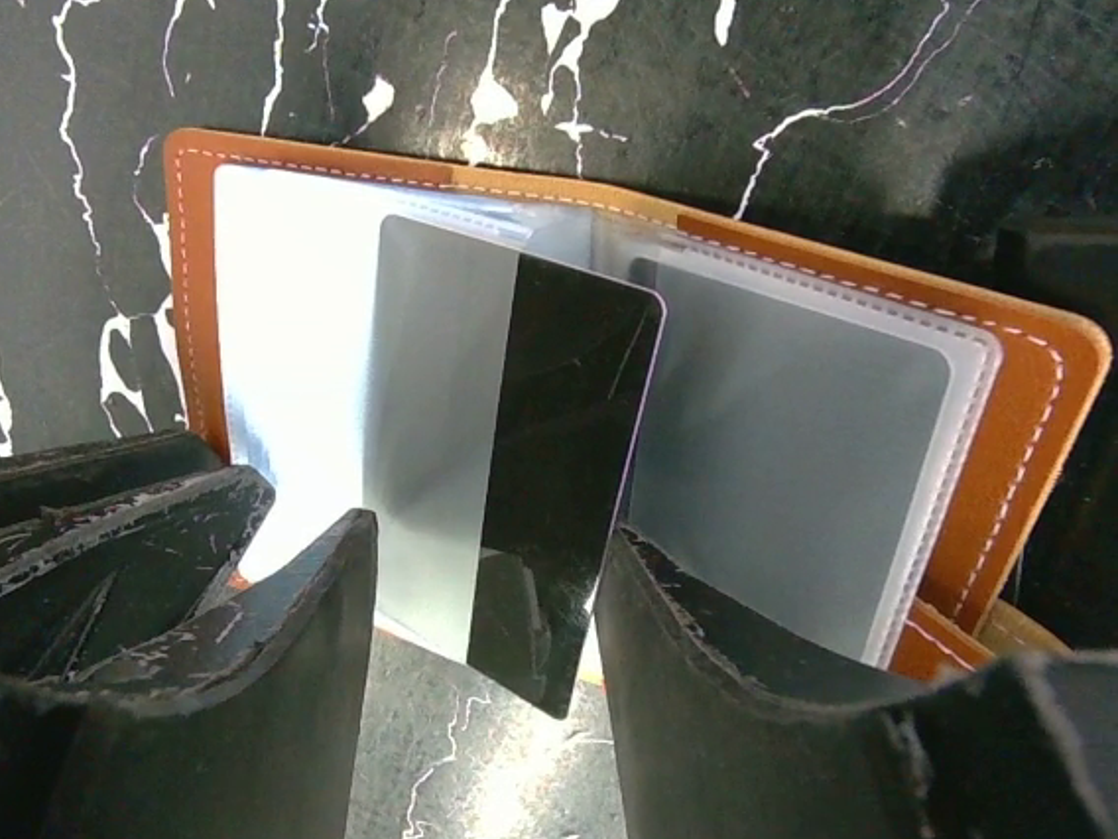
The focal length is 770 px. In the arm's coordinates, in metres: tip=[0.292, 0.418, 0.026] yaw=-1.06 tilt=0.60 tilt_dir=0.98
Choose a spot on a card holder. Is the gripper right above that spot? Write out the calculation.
Card holder: at (1054, 357)
Going straight down, the gripper lands at: (486, 536)
Error right in the image ≈ 0.078 m
Error up in the image ≈ 0.047 m
Image right, in the arm's axes = (cos(yaw), sin(yaw)) = (cos(-1.06), sin(-1.06)) = (0.489, -0.872)
Image up, in the arm's axes = (-sin(yaw), cos(yaw)) = (0.872, 0.489)
Move = error right × image right + error up × image up = 0.078 × (0.489, -0.872) + 0.047 × (0.872, 0.489) = (0.079, -0.045) m
Goal = tip + move = (0.292, 0.418) + (0.079, -0.045) = (0.371, 0.373) m
Length of the move = √(0.079² + (-0.045)²) = 0.091 m
Lined up (within 0.02 m)? 0.091 ≥ 0.02, so no
